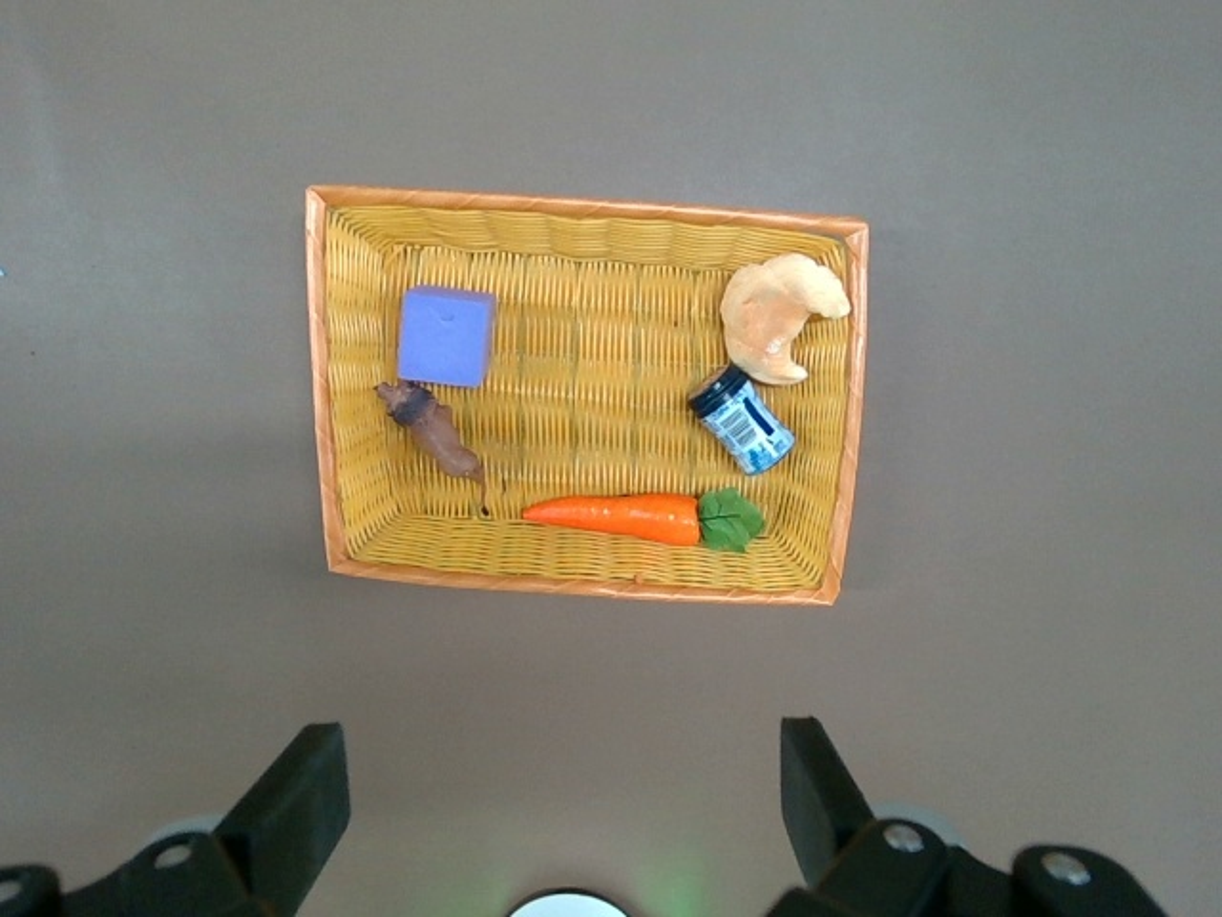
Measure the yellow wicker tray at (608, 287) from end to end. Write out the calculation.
Actual size ≈ 39.2 cm
Edges: (314, 382), (859, 413)
Apparent size = sqrt((859 - 314)^2 + (413 - 382)^2) = 546 px
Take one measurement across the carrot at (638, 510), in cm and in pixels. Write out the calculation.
Actual size ≈ 17.5 cm
Edges: (544, 502), (762, 522)
Apparent size = sqrt((762 - 544)^2 + (522 - 502)^2) = 219 px
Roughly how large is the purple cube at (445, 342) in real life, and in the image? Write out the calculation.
Actual size ≈ 6.6 cm
Edges: (441, 382), (451, 289)
Apparent size = sqrt((451 - 441)^2 + (382 - 289)^2) = 94 px
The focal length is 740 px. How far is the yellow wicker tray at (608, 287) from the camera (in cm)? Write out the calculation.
Depth = focal length * actual size / apparent size = 740 * 39.2 / 546 = 53.1 cm
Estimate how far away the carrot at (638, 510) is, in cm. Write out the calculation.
Depth = focal length * actual size / apparent size = 740 * 17.5 / 219 = 59.1 cm
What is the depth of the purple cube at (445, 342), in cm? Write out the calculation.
Depth = focal length * actual size / apparent size = 740 * 6.6 / 94 = 52.0 cm
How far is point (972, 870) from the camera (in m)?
0.10
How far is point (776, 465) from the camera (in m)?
0.59
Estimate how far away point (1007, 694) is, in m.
0.64
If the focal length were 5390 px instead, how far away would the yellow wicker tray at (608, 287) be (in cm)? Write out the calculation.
Depth = focal length * actual size / apparent size = 5390 * 39.2 / 546 = 387.0 cm
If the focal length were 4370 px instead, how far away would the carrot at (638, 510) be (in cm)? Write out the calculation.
Depth = focal length * actual size / apparent size = 4370 * 17.5 / 219 = 349.2 cm
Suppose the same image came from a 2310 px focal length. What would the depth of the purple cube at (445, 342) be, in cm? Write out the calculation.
Depth = focal length * actual size / apparent size = 2310 * 6.6 / 94 = 162.2 cm
